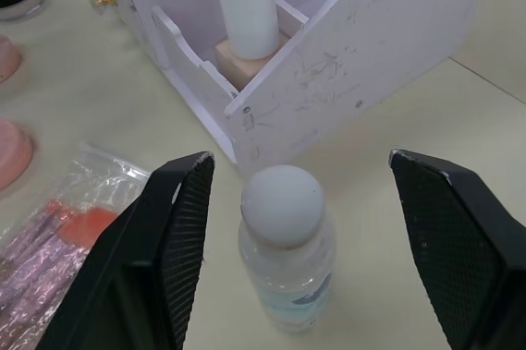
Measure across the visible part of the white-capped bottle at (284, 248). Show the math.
Actual size ≈ 3.1 cm
Edges: (239, 248), (335, 248)
Size in pixels = 335 − 239 = 96 px
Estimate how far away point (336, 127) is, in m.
0.237
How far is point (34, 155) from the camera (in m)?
0.247
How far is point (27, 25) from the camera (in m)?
0.347
